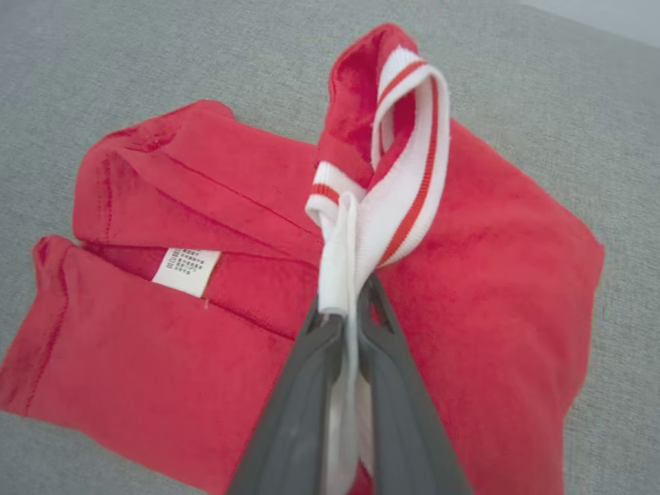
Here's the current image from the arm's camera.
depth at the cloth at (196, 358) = 16.1 cm
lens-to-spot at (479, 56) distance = 24.4 cm
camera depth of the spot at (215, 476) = 14.6 cm
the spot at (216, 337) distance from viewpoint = 16.4 cm
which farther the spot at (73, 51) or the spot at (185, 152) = The spot at (73, 51)
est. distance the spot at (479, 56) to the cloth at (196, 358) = 27.4 cm
